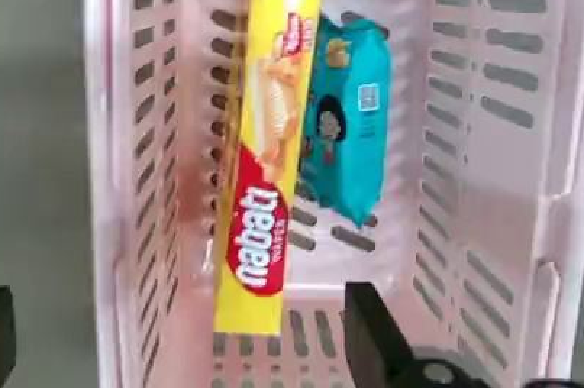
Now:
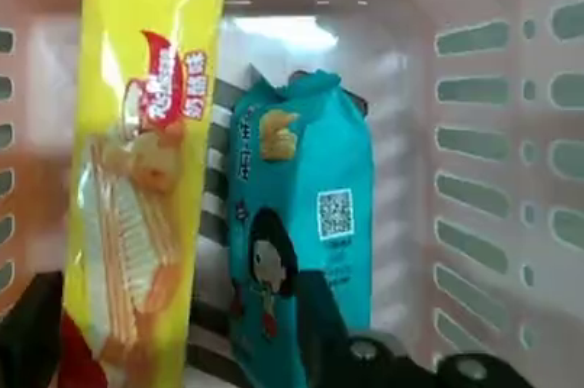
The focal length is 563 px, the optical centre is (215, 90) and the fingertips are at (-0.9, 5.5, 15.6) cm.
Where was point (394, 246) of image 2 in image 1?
[401, 117]
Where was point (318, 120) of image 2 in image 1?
[362, 46]
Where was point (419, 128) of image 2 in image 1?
[420, 47]
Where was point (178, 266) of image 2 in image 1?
[297, 118]
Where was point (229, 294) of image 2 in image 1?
[303, 143]
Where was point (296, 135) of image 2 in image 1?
[349, 54]
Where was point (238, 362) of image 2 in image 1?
[306, 183]
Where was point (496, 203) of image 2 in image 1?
[456, 92]
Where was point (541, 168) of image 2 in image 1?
[477, 74]
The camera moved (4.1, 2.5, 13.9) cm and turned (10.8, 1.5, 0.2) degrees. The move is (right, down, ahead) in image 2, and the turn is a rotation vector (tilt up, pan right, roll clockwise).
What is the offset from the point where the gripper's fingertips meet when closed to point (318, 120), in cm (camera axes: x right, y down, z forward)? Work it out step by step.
Match in image 1: (362, 46)
Lens distortion: small
Without the rotation = (362, 46) rotated by (-10.8, -1.5, -0.2) degrees = (347, 152)
Disparity in y = 152 - 120 = 32 px
Pixels from centre = 152 - 90 = 62 px
Depth = (focal length * move down - pixels from centre * move ahead) / disparity = (563 * 2.5 - 62 * 13.9) / 32 = (1407.5 - 861.8) / 32 = 545.7 / 32 = 17.1 cm
Right of the camera = (x - centre x) * depth / focal length = (318 - 215) * 17.1 / 563 = 3.1 cm
Down from the camera = (y - centre y) * depth / focal length = (120 - 90) * 17.1 / 563 = 0.9 cm
Offset = (right, down, depth) - fingertips = (3.1, 0.9, 17.1) - (-0.9, 5.5, 15.6) = (4.0, -4.6, 1.5) cm
If I closed now, would that point be between the fingertips? no
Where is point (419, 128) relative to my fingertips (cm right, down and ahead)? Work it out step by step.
Match in image 1: (420, 47)
Lens distortion: small
Without the rotation = (420, 47) rotated by (-10.8, -1.5, -0.2) degrees = (404, 153)
Disparity in y = 153 - 128 = 25 px
Pixels from centre = 153 - 90 = 63 px
Depth = (focal length * move down - pixels from centre * move ahead) / disparity = (563 * 2.5 - 63 * 13.9) / 25 = (1407.5 - 875.7) / 25 = 531.8 / 25 = 21.3 cm
Right of the camera = (x - centre x) * depth / focal length = (419 - 215) * 21.3 / 563 = 7.7 cm
Down from the camera = (y - centre y) * depth / focal length = (128 - 90) * 21.3 / 563 = 1.4 cm
Offset = (right, down, depth) - fingertips = (7.7, 1.4, 21.3) - (-0.9, 5.5, 15.6) = (8.6, -4.1, 5.7) cm
If I closed now, would that point be between the fingertips? no
